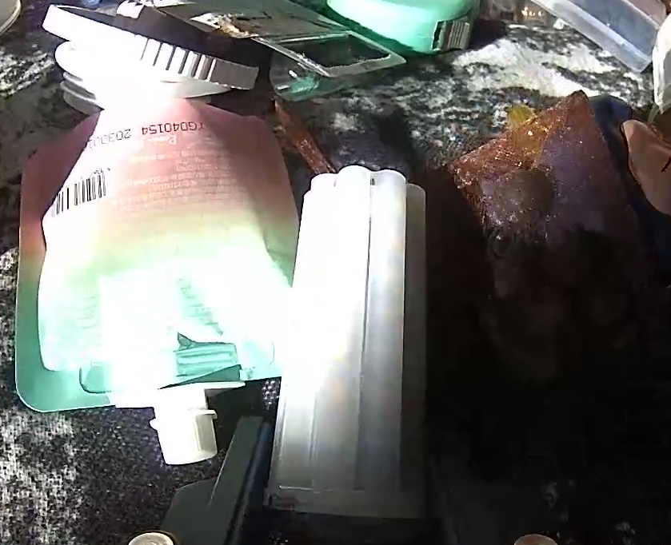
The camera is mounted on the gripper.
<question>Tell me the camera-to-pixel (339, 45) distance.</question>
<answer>0.170 meters from the camera.</answer>
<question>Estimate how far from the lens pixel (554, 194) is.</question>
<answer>Depth: 0.112 meters.</answer>
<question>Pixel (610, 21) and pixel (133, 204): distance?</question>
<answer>0.196 meters or so.</answer>
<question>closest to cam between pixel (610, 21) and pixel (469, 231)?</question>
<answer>Pixel (469, 231), I think.</answer>
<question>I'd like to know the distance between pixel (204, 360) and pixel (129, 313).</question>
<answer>They're about 0.018 meters apart.</answer>
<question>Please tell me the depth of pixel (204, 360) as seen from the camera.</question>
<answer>Approximately 0.112 meters.</answer>
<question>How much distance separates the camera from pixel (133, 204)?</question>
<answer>I'd estimate 0.118 meters.</answer>
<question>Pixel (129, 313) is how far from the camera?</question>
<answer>Looks like 0.112 meters.</answer>
